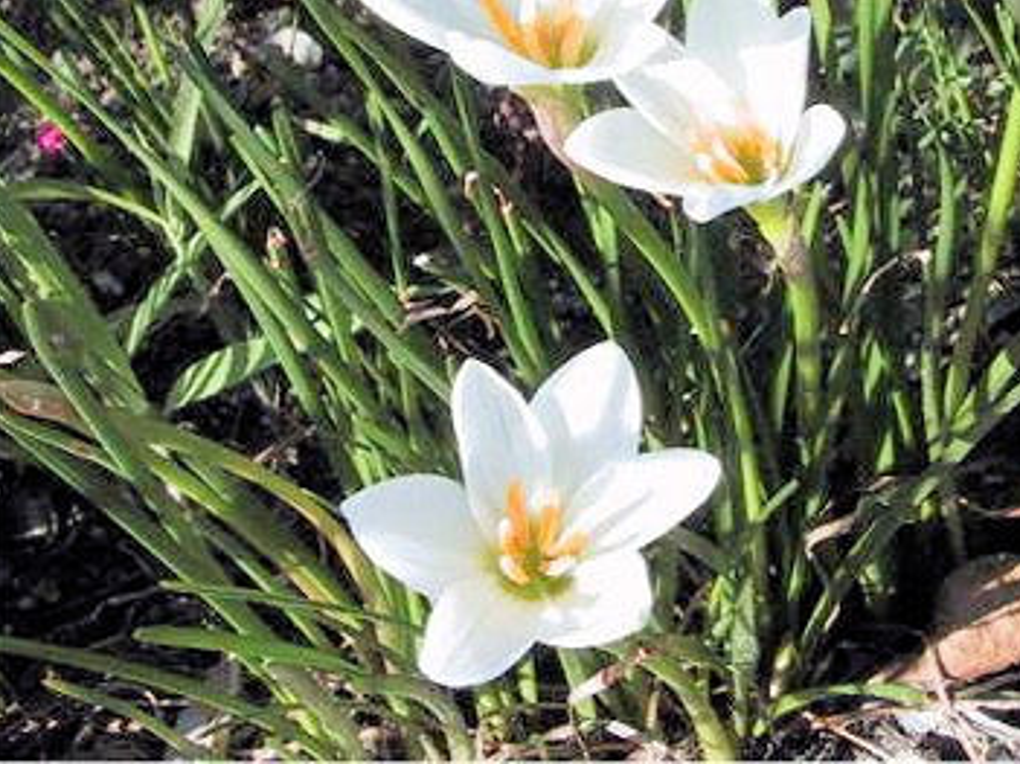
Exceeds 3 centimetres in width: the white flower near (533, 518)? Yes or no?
yes

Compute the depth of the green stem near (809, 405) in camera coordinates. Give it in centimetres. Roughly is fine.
62

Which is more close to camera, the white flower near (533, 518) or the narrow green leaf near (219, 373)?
white flower

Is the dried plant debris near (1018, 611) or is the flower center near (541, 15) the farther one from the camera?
dried plant debris

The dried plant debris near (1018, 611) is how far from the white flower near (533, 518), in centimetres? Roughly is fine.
15

